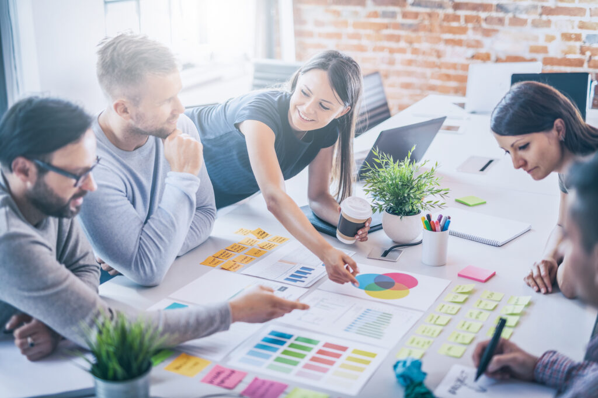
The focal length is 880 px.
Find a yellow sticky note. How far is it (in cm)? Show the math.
Pixel: (188, 365)
Edges: (164, 368), (211, 363)
Apparent span = sqrt((211 - 164)**2 + (368 - 363)**2) = 47 px
Physical span ~ 8.7 cm
Distance = focal length * physical span / apparent span = 880 * 8.7 / 47 = 162.9 cm
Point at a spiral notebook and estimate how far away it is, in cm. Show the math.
Pixel: (483, 226)
Edges: (438, 212), (527, 231)
Apparent span = sqrt((527 - 438)**2 + (231 - 212)**2) = 91 px
Physical span ~ 22.5 cm
Distance = focal length * physical span / apparent span = 880 * 22.5 / 91 = 217.6 cm
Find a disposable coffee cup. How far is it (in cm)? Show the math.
Pixel: (352, 218)
Edges: (343, 242), (360, 198)
Apparent span = sqrt((360 - 343)**2 + (242 - 198)**2) = 47 px
Physical span ~ 10.9 cm
Distance = focal length * physical span / apparent span = 880 * 10.9 / 47 = 204.1 cm
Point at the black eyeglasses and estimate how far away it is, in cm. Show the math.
Pixel: (68, 174)
Edges: (32, 161), (89, 174)
Apparent span = sqrt((89 - 32)**2 + (174 - 161)**2) = 58 px
Physical span ~ 10.5 cm
Distance = focal length * physical span / apparent span = 880 * 10.5 / 58 = 159.3 cm
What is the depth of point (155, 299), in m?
1.828
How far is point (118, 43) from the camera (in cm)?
190.0
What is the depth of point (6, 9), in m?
2.464
